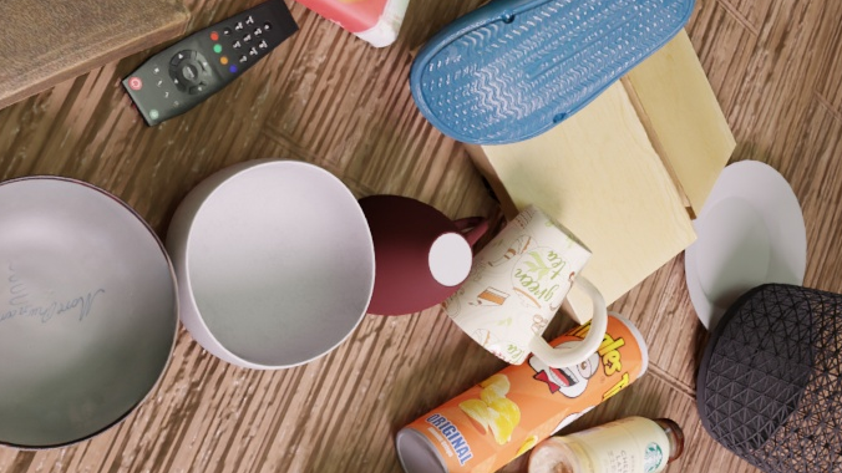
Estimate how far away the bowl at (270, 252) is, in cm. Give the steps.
Edge pixels: (272, 159), (272, 370)
Real span: about 13.5 cm
Span in pixels = 370 - 159 = 211 px
Focal length: about 1140 px
Distance = focal length * real span / span in pixels = 1140 * 13.5 / 211 = 72.9 cm
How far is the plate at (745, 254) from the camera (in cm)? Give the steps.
Edge pixels: (722, 171), (722, 315)
Real span: about 13.5 cm
Span in pixels = 315 - 171 = 144 px
Distance = focal length * real span / span in pixels = 1140 * 13.5 / 144 = 106.9 cm
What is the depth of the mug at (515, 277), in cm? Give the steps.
Edge pixels: (479, 252), (597, 348)
Real span: about 11.0 cm
Span in pixels = sqrt((597 - 479)^2 + (348 - 252)^2) = 152 px
Distance = focal length * real span / span in pixels = 1140 * 11.0 / 152 = 82.5 cm
